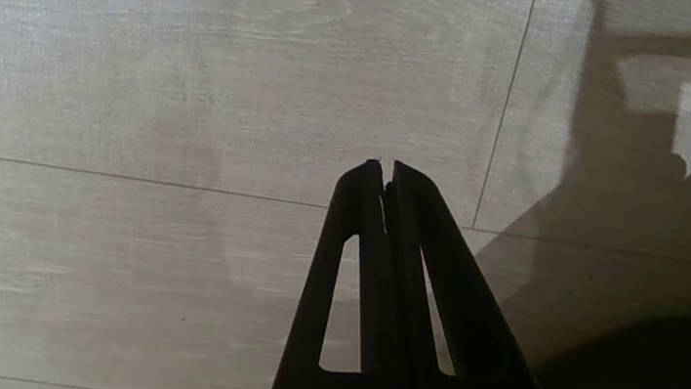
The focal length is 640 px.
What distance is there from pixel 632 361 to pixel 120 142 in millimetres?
413

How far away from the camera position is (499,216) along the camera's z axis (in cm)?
47.0

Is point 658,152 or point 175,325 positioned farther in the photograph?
point 175,325

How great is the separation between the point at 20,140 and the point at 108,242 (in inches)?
3.80

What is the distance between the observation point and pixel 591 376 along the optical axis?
0.489 metres

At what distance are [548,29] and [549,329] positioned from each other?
0.235m

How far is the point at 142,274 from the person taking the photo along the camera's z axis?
48.6 centimetres

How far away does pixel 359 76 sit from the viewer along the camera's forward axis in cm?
42.9

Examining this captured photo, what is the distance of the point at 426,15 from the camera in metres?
0.414

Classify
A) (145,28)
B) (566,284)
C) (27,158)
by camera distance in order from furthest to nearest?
(566,284) → (27,158) → (145,28)

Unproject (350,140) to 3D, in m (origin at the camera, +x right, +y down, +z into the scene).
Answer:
(0.004, -0.038, 0.446)

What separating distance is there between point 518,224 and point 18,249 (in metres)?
0.380

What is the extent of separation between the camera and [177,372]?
0.522 meters

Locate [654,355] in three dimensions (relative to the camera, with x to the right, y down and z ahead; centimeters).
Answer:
(23.4, 12.2, 48.1)

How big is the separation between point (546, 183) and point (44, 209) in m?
0.368

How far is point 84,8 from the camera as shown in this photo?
410 millimetres

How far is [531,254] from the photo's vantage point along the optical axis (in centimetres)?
48.2

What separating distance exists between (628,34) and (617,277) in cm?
18.3

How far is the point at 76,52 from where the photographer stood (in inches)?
16.57

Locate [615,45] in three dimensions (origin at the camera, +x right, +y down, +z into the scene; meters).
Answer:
(0.177, -0.098, 0.422)

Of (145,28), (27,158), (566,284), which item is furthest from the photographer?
(566,284)

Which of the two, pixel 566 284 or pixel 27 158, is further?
pixel 566 284

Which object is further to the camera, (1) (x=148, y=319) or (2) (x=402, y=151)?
(1) (x=148, y=319)
